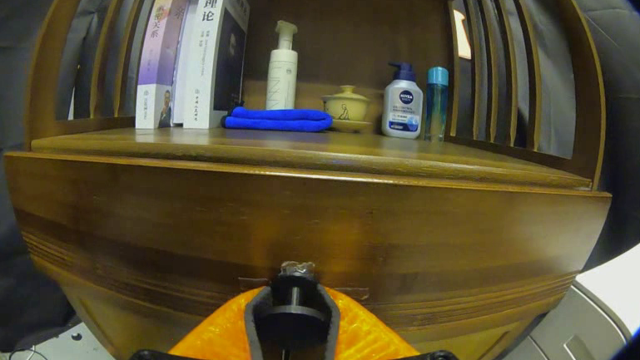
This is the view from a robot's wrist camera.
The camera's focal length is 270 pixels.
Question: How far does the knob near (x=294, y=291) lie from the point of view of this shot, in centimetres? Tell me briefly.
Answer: Estimated at 14.8 centimeters.

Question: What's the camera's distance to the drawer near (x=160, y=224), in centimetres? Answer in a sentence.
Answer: It's roughly 15.9 centimeters from the lens.

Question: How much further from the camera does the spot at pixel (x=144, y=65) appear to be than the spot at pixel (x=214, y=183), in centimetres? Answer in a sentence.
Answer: The gap is 10.2 centimeters.

